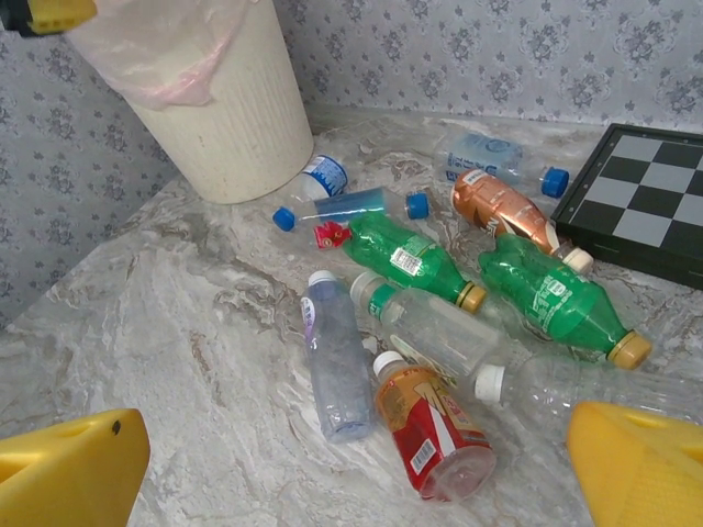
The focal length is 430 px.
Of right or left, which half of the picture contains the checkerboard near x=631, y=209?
right

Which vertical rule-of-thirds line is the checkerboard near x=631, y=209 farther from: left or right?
left

